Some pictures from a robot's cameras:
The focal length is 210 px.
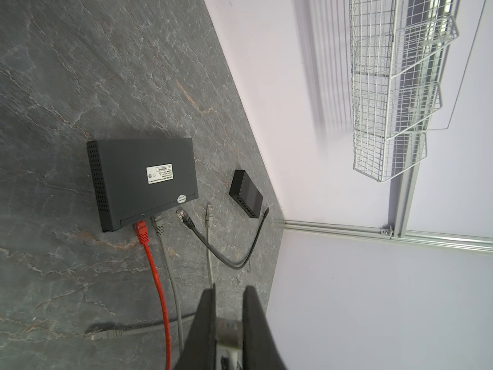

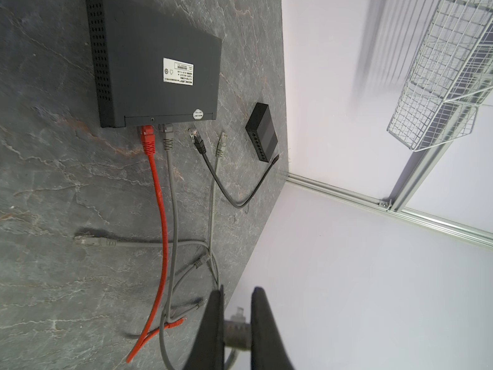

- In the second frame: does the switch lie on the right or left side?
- left
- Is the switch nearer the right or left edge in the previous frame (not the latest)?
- left
